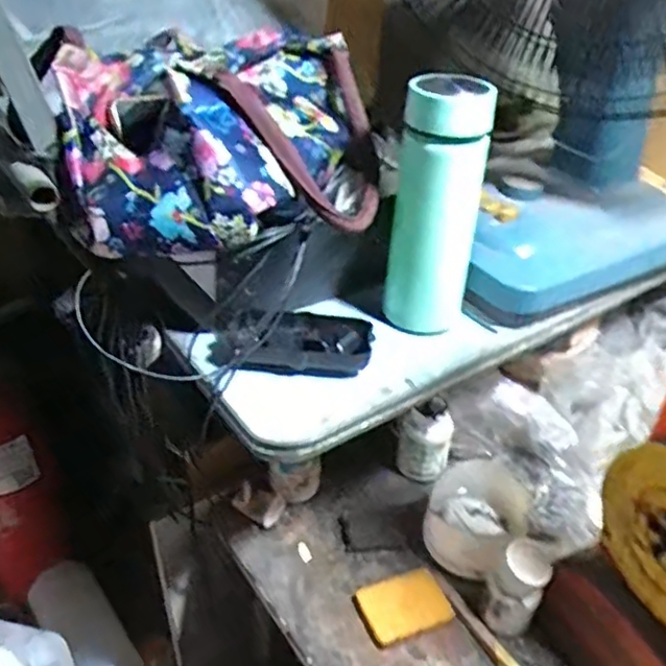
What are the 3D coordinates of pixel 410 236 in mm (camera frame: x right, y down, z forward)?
(62, -77, 528)

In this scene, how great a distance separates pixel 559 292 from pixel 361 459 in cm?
26.6

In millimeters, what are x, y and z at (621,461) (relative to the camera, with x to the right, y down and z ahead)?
(202, 90, 464)

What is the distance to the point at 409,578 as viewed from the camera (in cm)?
58.0

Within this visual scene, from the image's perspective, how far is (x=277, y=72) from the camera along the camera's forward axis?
0.515 meters

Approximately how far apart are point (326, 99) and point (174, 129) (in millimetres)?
153

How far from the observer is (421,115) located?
470 millimetres

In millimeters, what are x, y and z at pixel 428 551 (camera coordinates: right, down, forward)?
(86, 197, 594)

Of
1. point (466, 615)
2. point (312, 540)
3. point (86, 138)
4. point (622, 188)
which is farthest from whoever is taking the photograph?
point (622, 188)

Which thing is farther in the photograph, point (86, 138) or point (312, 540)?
point (312, 540)

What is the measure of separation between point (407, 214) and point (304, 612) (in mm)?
340

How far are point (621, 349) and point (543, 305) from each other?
0.651ft

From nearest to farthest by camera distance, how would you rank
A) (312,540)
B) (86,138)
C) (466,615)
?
1. (86,138)
2. (466,615)
3. (312,540)

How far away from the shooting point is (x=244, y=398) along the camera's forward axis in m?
0.490

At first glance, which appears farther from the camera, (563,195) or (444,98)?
(563,195)

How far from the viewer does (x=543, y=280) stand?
22.32 inches

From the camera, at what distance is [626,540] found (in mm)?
471

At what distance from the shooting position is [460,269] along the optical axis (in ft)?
1.809

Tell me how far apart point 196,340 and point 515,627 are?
0.347m

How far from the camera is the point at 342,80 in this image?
520 millimetres

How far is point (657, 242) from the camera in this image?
613mm

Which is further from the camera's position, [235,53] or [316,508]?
[316,508]

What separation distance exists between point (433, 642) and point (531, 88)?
0.680 m
